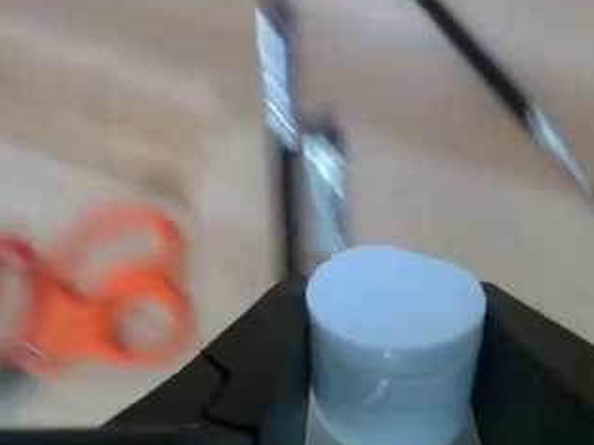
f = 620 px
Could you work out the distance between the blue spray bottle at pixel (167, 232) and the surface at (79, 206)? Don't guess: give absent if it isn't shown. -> absent
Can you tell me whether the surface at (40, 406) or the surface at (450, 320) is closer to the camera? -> the surface at (450, 320)
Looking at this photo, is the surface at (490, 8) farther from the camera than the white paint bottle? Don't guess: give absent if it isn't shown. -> yes
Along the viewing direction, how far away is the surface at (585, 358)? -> 72 mm
